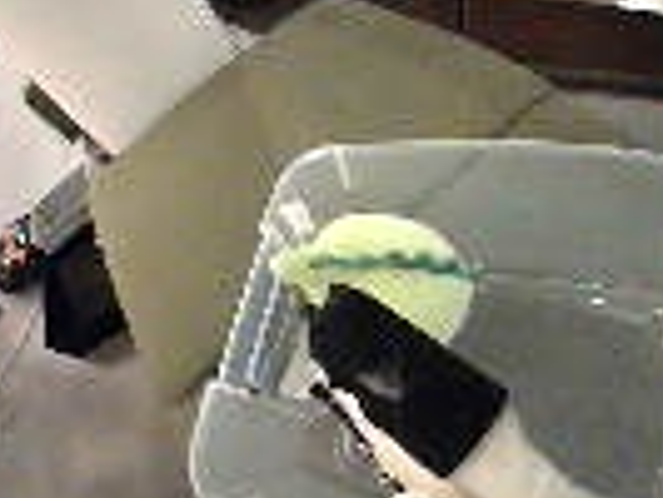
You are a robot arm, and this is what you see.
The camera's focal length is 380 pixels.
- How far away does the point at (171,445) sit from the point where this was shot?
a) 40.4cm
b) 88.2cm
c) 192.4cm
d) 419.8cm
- b
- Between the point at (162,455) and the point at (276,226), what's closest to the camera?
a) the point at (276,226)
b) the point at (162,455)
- a
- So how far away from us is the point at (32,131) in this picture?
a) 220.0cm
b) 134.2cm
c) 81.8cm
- a
